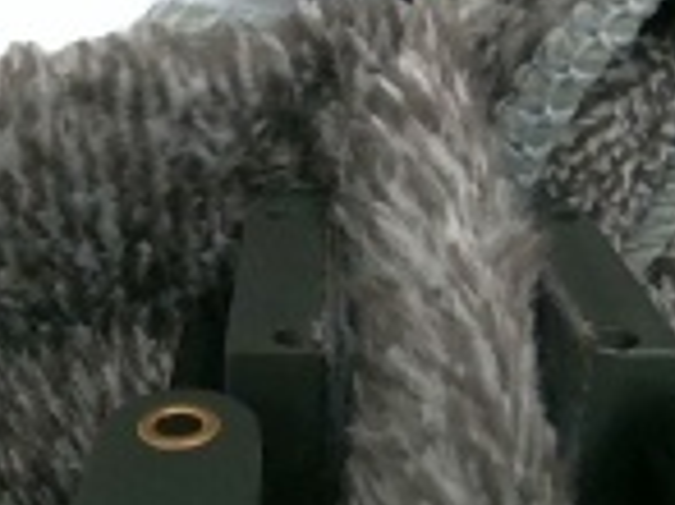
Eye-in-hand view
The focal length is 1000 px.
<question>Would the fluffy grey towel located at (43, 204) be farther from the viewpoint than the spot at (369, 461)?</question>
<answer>yes</answer>
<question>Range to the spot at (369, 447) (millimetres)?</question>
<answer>approximately 74 mm</answer>
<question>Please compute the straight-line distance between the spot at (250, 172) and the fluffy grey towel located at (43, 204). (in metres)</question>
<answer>approximately 0.020 m</answer>
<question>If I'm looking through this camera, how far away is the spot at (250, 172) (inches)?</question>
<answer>approximately 3.8 in</answer>
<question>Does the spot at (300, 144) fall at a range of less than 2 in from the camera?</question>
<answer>no</answer>
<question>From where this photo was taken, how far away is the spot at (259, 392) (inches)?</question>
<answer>approximately 2.9 in</answer>
